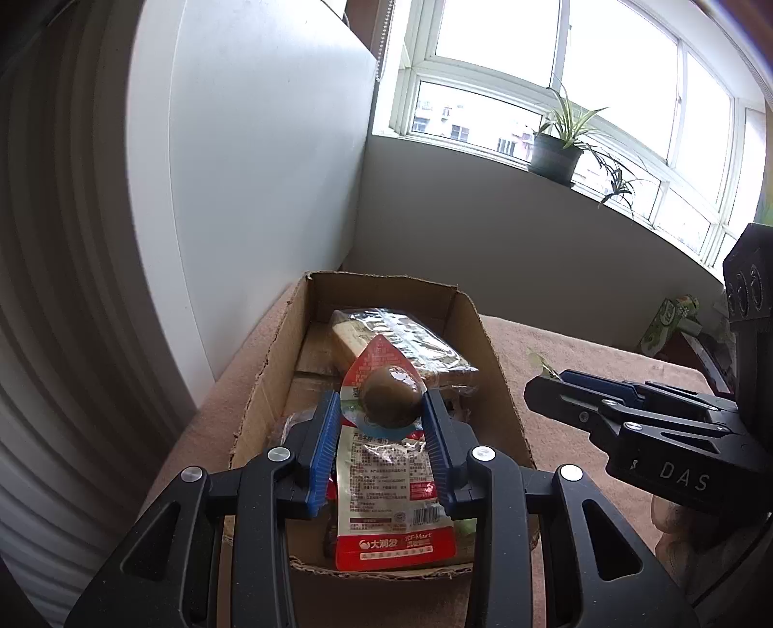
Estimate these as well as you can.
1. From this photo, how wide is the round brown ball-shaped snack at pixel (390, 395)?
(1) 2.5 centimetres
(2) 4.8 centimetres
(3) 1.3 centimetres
1
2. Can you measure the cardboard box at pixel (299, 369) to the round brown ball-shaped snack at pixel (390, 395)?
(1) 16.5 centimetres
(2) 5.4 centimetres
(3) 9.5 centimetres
1
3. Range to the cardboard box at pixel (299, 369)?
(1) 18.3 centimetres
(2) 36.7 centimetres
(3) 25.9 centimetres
3
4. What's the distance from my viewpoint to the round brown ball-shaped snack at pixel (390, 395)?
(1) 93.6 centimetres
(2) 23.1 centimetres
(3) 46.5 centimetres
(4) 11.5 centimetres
4
